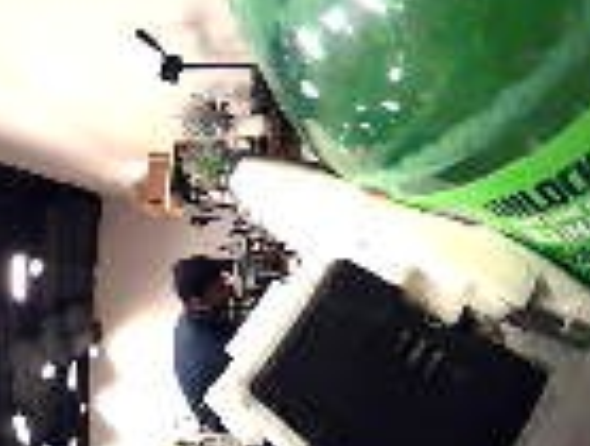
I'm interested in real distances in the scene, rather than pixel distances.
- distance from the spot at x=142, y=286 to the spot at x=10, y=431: 3.35 meters
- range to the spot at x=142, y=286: 5.39 meters
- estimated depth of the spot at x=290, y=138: 1.53 meters
